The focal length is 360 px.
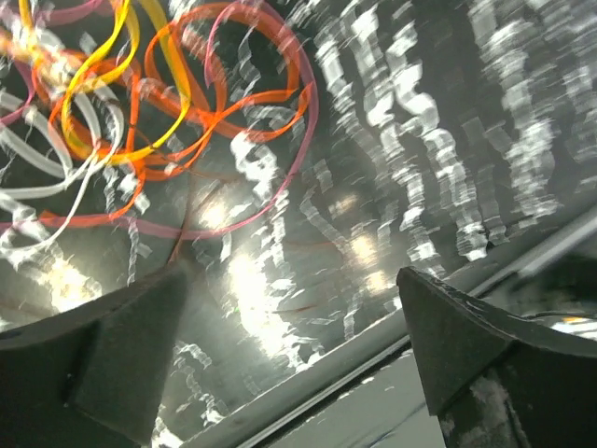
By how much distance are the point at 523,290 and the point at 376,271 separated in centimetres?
19.3

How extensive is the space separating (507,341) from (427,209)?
11.83 inches

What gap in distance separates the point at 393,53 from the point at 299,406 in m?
0.33

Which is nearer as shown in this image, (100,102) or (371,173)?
(100,102)

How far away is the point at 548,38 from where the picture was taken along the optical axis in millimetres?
420

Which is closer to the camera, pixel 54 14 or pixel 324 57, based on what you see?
pixel 54 14

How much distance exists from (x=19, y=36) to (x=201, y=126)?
0.400 feet

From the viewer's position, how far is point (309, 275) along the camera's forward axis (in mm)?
312

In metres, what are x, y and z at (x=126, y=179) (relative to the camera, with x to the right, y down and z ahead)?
(-0.122, -0.034, 0.255)

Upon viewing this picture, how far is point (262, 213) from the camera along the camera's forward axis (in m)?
0.29

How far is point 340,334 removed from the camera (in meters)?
0.33

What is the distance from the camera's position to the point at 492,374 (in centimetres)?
7.5

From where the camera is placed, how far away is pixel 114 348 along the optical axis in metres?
0.09

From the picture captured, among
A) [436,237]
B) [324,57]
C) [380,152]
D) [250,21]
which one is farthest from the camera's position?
[436,237]

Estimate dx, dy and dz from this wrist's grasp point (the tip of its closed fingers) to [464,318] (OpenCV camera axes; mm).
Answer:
(46, 5, -53)

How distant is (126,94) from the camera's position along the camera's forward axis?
0.25 m

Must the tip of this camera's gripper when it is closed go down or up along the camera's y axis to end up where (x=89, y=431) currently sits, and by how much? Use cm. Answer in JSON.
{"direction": "down", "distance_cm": 2.5}

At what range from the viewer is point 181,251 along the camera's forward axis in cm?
27.1

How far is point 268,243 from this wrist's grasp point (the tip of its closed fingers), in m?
0.15

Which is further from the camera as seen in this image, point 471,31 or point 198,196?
point 471,31

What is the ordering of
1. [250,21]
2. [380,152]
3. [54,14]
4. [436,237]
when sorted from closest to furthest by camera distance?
[54,14]
[250,21]
[380,152]
[436,237]

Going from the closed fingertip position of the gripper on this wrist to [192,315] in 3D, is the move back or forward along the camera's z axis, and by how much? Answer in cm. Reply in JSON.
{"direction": "forward", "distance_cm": 12.7}

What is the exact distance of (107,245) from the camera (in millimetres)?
252

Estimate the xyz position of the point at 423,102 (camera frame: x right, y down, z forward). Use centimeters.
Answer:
(12.1, -12.2, 35.3)

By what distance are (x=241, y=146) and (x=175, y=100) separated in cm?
5.7

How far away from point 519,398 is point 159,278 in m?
0.10

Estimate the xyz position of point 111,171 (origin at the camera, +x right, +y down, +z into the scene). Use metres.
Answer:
(-0.131, -0.039, 0.251)
